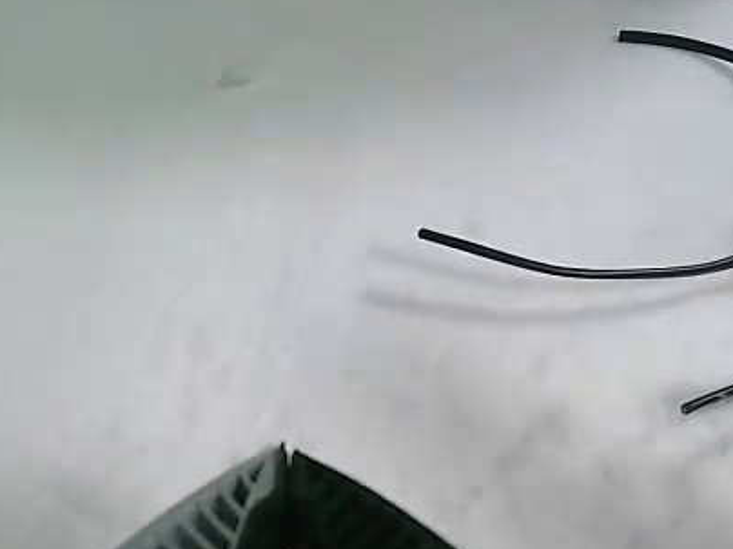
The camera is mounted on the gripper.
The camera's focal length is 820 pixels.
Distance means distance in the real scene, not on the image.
1. Q: distance between the point at (557, 209) and the point at (572, 267)? Tell me briefly.
About 0.023 metres, straight-line.
2. Could you estimate how far the point at (75, 51) is from the camera? Tell me briefly.
It's about 0.314 metres away.
3. Estimate how far from the lens the point at (2, 113) is. Tell me briefly.
Close to 0.293 metres.
4. Give me the range from the camera to the point at (171, 403). Tell me briefly.
I'd say 0.227 metres.
5. farther from camera: the point at (557, 209) than the point at (517, 417)? True or false?
True
6. Is it the case that the point at (572, 267) is closer to the camera than the point at (383, 443)? True or false?
False
